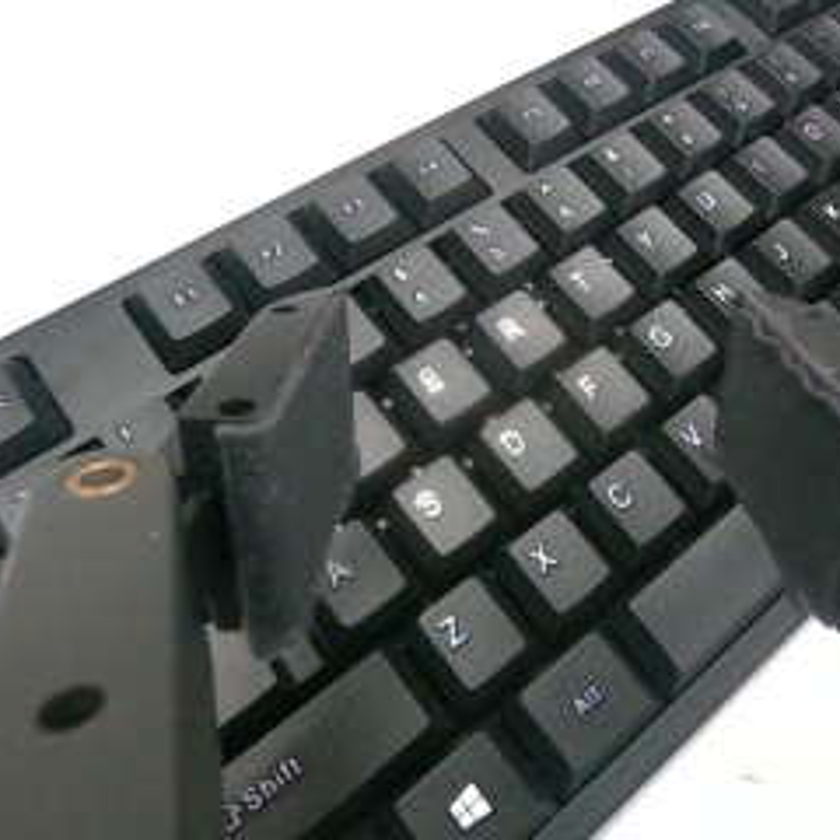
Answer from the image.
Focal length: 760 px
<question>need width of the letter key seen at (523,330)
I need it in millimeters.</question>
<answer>15 mm</answer>
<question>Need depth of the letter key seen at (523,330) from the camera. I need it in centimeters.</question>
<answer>14.4 cm</answer>
